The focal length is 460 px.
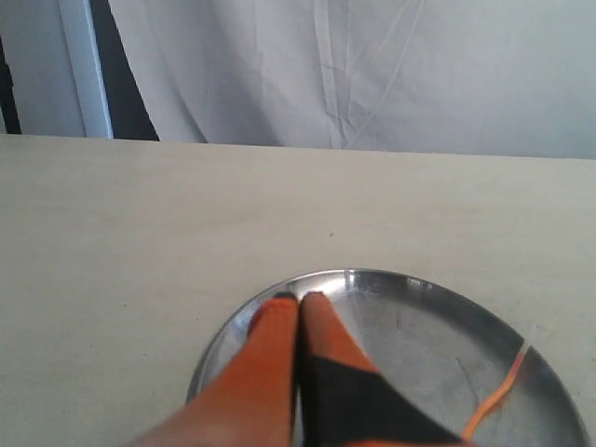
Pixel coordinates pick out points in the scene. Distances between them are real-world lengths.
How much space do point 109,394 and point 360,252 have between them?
271 mm

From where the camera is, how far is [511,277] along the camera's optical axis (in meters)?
0.465

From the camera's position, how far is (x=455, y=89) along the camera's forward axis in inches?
32.23

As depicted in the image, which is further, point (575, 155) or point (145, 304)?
point (575, 155)

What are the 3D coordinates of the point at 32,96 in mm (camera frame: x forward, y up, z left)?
(888, 203, 508)

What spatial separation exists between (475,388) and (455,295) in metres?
0.088

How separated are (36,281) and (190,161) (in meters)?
0.283

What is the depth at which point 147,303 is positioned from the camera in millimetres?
405

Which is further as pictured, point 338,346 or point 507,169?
point 507,169

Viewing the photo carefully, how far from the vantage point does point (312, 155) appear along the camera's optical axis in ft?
2.293

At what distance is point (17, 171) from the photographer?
60.1cm

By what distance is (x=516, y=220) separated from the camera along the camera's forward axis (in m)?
0.566

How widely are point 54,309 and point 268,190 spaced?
11.29 inches

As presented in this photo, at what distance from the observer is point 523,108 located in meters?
0.833

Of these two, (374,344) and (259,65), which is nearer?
(374,344)

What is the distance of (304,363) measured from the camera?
0.096 meters

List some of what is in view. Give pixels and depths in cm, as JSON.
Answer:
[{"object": "stick", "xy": [494, 406], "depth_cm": 32.8}, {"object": "plate", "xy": [428, 327], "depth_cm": 39.2}]

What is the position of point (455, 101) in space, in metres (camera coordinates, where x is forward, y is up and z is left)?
(0.830, 0.182, -0.286)
